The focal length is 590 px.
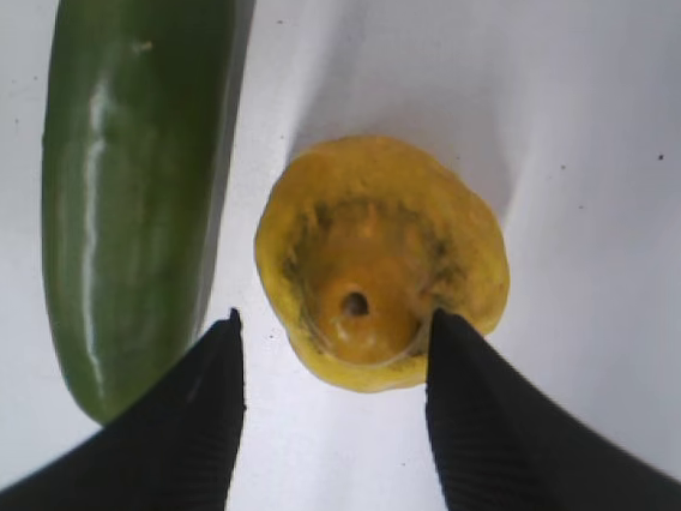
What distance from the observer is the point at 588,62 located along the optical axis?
0.543ft

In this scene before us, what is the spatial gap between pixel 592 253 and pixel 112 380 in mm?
157

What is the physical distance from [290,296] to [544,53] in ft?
0.327

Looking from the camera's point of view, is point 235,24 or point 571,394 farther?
point 571,394

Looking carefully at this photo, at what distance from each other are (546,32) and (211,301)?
5.52 inches

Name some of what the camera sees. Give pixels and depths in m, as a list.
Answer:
- pear (379, 264): 0.116 m

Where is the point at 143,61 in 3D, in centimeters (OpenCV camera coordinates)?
(-4.7, -4.7, 14.1)

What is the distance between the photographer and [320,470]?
243 millimetres

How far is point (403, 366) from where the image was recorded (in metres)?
0.141

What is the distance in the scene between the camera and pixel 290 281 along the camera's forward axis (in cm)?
14.0

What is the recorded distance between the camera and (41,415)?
24.8cm

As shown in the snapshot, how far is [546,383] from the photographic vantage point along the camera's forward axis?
0.212 m

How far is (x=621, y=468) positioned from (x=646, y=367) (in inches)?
6.03

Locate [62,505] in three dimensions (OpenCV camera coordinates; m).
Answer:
(-0.029, 0.026, 0.063)

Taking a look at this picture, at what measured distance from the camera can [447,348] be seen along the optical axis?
10.4 centimetres

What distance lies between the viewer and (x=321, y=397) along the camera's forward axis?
0.227m

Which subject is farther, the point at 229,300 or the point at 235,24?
the point at 229,300

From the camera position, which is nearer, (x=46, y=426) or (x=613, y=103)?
(x=613, y=103)
